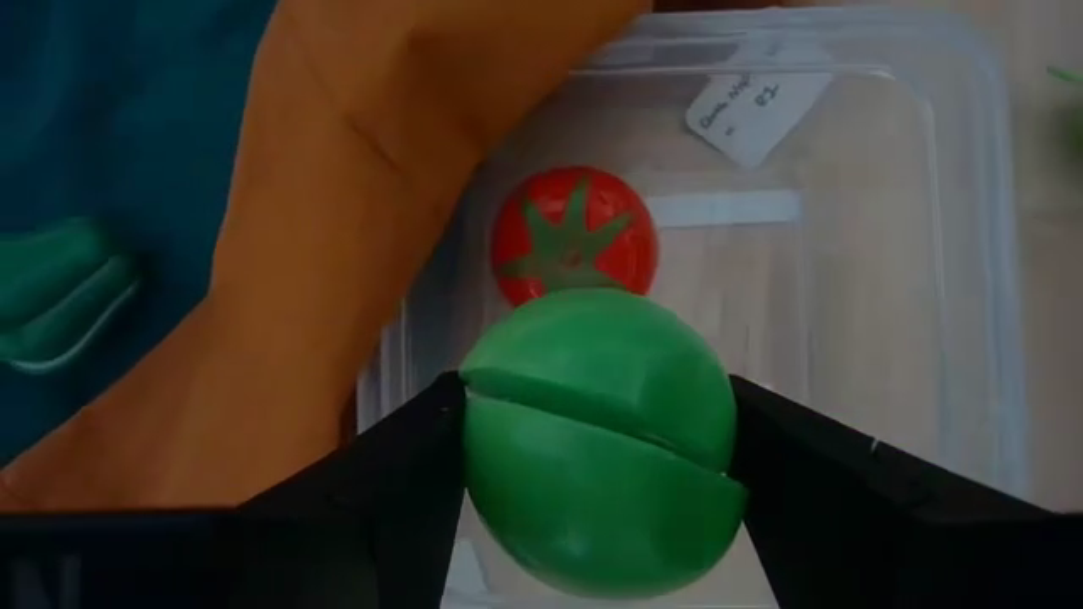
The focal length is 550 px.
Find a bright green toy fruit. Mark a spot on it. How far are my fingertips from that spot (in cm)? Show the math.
Where the fingertips would meet: pixel (595, 405), depth ~ 11.0 cm
Bright green toy fruit: pixel (606, 498), depth ~ 7.7 cm
Ahead = object depth - fingertip depth = 7.7 - 11.0 = -3.3 cm
Right of the fingertips ~ -0.1 cm
Down from the fingertips ~ 0.7 cm
Straight-line distance = sqrt(ahead**2 + right**2 + down**2) = sqrt((-3.3)**2 + (-0.1)**2 + 0.7**2) = 3.4 cm
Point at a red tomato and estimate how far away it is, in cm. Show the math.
Pixel: (572, 229)
Opposite edges: (493, 241), (651, 226)
Apparent span = sqrt((651 - 493)**2 + (241 - 226)**2) = 159 px
True span ~ 4.9 cm
Depth = focal length * true span / apparent span = 550 * 4.9 / 159 = 16.9 cm
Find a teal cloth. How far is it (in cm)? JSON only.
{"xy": [122, 68], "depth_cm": 22.2}
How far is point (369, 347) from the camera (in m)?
0.137
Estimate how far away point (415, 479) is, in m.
0.072
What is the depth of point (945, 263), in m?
0.208
